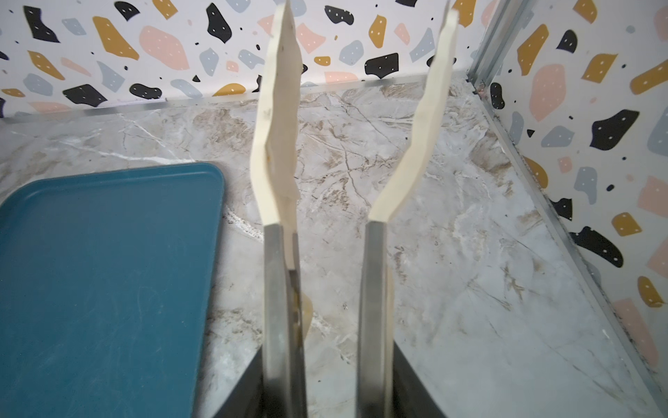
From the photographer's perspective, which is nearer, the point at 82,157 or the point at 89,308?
the point at 89,308

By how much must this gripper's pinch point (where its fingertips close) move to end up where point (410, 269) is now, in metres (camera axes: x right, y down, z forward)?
(0.081, 0.007, 0.139)

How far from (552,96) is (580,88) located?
3.2 centimetres

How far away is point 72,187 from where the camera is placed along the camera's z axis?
0.971ft

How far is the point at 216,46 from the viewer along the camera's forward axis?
1.123 ft

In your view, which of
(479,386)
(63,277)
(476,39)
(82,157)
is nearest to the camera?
(479,386)

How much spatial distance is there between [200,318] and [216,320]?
0.01m

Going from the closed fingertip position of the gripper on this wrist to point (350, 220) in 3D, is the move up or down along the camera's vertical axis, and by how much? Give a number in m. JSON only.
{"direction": "up", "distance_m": 0.037}

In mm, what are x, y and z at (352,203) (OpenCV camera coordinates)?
(27, -5, 273)

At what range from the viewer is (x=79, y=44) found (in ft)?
1.05

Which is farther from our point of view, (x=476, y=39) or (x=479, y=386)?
(x=476, y=39)

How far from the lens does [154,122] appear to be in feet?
1.16

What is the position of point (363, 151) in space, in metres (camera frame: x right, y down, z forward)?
(0.045, -0.069, 0.308)

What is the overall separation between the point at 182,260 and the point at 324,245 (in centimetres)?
15.0

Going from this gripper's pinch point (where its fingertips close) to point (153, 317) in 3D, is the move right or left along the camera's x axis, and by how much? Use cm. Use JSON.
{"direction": "left", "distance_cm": 16.6}

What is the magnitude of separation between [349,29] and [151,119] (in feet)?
1.05

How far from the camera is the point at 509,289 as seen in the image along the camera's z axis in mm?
221

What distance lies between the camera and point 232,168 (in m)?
0.30

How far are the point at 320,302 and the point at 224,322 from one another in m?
0.09

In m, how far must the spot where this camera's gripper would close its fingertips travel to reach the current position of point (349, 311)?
0.13

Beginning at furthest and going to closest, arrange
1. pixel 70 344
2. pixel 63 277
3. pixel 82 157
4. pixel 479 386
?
pixel 82 157 > pixel 63 277 > pixel 70 344 > pixel 479 386

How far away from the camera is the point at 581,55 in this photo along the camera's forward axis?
10.02 inches

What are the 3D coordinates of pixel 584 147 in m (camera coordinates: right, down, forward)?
(0.286, -0.063, 0.262)

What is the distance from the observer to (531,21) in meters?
0.31

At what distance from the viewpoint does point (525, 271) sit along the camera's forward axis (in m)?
0.23

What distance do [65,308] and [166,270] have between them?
9.4 cm

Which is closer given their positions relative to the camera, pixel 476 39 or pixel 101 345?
pixel 101 345
